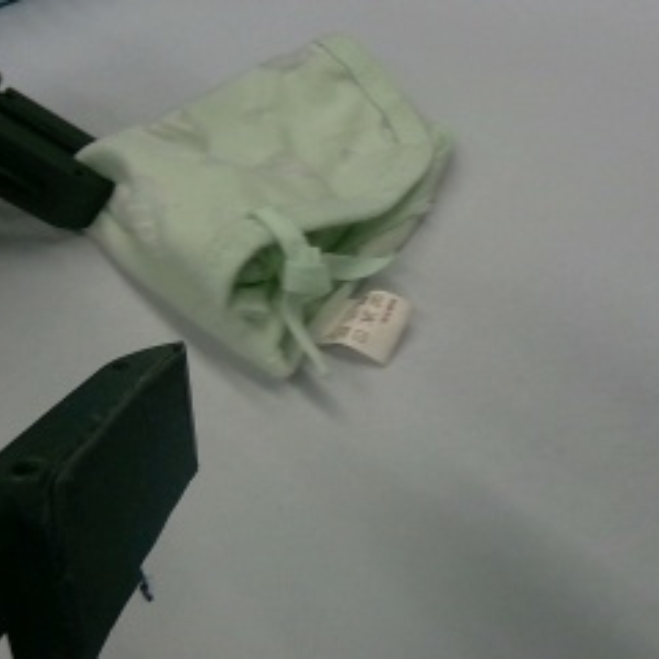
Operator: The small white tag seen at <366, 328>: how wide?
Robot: 0.8 inches
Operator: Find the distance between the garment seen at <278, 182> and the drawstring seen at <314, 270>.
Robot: 1.9 inches
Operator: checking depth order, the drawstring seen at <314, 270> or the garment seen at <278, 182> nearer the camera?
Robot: the drawstring
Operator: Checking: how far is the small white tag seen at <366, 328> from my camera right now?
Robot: 6.8 inches
